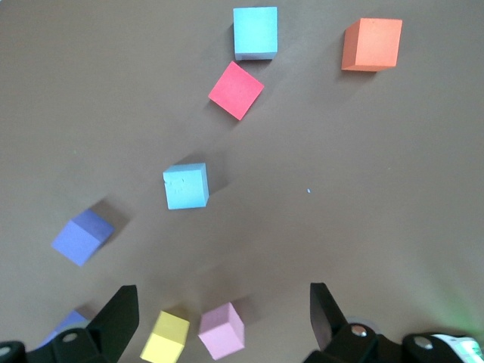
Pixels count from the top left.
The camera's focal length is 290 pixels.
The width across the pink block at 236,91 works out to 5.8 centimeters.
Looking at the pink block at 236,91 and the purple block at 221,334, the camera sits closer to the pink block.
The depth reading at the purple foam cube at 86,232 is 47.5 centimeters.
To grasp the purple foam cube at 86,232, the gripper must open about 6.2 centimeters.
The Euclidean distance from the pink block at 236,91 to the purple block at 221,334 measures 42.0 centimeters.
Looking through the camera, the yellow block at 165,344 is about 52.3 centimeters away.
